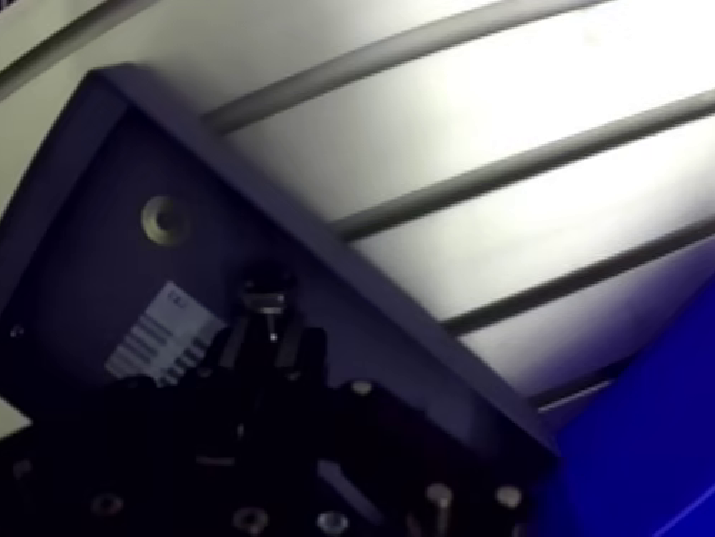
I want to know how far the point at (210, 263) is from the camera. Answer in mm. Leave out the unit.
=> 179
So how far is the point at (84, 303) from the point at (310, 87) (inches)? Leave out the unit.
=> 4.4
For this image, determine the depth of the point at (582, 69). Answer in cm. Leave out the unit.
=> 16.1
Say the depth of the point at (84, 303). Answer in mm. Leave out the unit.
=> 183
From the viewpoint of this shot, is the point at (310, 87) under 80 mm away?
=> no
